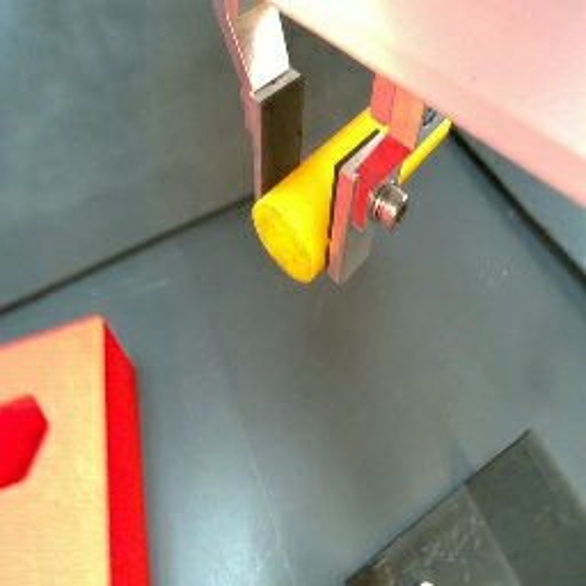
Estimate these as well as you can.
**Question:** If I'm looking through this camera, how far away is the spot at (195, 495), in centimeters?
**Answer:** About 20.1 cm

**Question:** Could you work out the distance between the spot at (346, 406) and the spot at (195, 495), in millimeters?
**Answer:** About 97 mm

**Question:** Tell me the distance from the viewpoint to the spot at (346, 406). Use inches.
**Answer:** About 8.7 in

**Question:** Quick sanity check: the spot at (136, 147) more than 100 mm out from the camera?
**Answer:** Yes

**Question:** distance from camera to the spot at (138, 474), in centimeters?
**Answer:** About 19.9 cm

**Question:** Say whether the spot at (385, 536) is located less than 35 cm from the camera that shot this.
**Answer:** Yes

